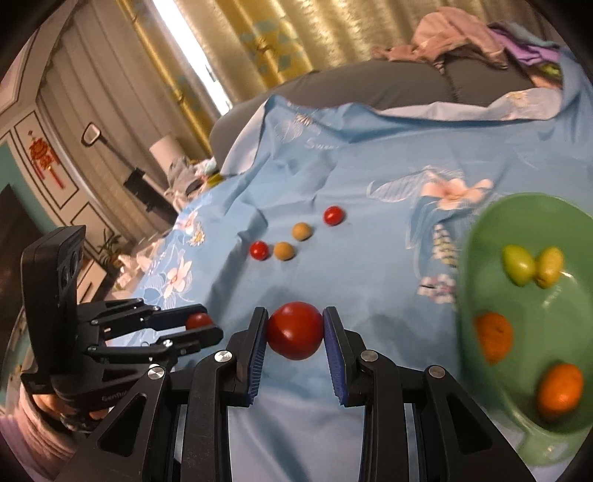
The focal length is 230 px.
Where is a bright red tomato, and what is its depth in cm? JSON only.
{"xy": [295, 328], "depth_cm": 10.5}
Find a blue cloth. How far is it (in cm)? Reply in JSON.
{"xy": [410, 183], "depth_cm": 27.2}
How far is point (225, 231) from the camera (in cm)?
38.0
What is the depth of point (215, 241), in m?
0.405
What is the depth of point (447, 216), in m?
0.200
